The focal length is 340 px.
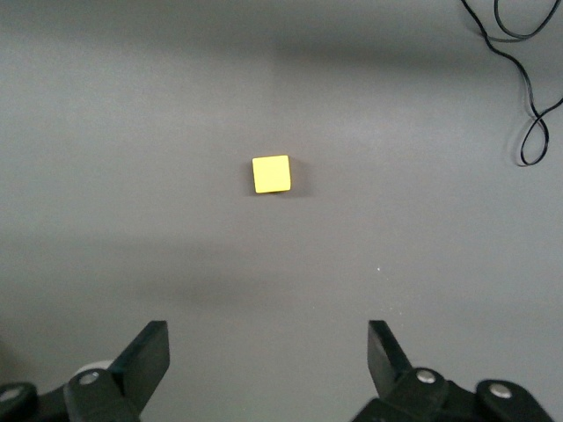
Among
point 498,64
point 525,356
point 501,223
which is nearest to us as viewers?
point 498,64

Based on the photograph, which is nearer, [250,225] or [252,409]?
[250,225]

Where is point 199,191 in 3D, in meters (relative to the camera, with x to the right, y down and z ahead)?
(-0.136, -0.034, 0.548)

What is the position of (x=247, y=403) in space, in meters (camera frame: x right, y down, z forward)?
(-0.065, 0.344, 0.607)

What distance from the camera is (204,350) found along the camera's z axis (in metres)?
0.592

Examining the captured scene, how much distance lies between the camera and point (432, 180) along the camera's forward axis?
52.9 cm

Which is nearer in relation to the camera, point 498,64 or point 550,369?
point 498,64

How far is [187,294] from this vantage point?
57.7cm

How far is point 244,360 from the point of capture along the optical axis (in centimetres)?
59.3

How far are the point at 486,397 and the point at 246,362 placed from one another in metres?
0.556

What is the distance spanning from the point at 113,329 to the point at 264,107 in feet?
1.509

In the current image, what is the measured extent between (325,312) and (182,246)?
0.860 feet

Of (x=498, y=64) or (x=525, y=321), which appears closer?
(x=498, y=64)

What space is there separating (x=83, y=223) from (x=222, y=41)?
1.220 feet

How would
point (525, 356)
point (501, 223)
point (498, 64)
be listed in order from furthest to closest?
point (525, 356), point (501, 223), point (498, 64)

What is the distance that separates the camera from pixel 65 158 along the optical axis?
549mm

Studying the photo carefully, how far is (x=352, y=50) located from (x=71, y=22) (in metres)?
0.429

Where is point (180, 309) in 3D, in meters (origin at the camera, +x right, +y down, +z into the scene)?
(-0.177, 0.166, 0.582)

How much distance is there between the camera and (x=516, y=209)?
0.530 meters

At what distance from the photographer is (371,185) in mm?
535

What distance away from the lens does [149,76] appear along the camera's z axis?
523mm

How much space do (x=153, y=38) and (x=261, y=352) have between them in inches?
21.23

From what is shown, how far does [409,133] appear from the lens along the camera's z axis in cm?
52.0
